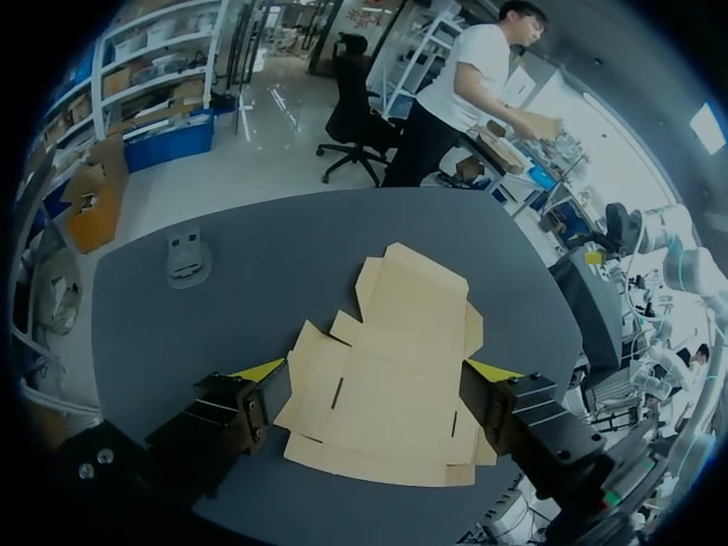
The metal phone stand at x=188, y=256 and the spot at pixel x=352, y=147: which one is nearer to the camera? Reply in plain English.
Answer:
The metal phone stand at x=188, y=256, it seems.
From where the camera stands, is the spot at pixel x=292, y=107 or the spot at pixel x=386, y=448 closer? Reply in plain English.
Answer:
The spot at pixel x=386, y=448 is the nearer one.
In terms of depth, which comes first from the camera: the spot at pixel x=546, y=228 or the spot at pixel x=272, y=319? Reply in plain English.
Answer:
Should be the spot at pixel x=272, y=319.
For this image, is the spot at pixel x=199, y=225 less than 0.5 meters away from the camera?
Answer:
yes
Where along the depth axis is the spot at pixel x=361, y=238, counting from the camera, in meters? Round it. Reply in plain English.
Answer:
About 0.44 meters from the camera.
